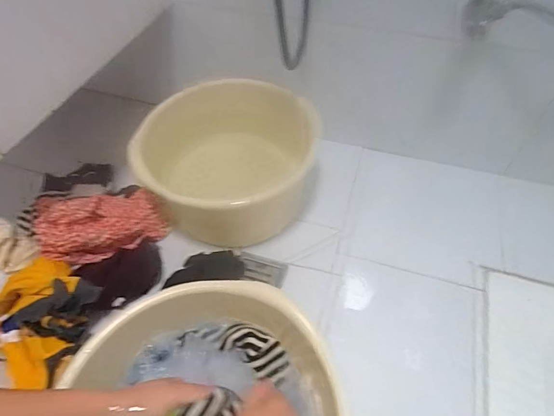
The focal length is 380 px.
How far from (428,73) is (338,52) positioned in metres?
0.183

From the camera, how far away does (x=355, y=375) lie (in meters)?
0.621

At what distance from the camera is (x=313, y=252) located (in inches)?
29.67

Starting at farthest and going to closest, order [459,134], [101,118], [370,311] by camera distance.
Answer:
[101,118] > [459,134] > [370,311]

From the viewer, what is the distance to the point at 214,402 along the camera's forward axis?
38.4 centimetres

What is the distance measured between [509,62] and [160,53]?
29.88 inches

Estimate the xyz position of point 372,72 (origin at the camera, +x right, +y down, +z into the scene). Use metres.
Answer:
(0.197, -0.277, 0.781)

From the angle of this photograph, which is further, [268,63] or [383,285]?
[268,63]

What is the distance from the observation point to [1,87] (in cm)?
47.8

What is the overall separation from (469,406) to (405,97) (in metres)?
0.585

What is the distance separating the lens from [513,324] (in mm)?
663

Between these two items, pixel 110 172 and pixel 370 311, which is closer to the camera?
pixel 370 311

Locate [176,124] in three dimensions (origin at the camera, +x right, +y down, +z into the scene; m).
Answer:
(-0.215, -0.178, 0.811)

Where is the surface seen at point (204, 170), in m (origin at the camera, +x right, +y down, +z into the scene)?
(-0.154, -0.080, 0.808)

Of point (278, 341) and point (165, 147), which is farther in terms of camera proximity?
point (165, 147)

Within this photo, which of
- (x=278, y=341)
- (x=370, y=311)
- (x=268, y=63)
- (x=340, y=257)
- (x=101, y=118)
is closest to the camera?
(x=278, y=341)

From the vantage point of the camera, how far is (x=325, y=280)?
714 mm

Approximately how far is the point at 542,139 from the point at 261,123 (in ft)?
1.905

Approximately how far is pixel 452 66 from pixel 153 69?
69.7 centimetres

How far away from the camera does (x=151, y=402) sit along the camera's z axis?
0.365 meters

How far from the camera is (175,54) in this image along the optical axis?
0.923m

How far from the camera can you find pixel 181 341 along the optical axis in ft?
1.819

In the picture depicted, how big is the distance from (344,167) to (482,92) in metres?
0.317
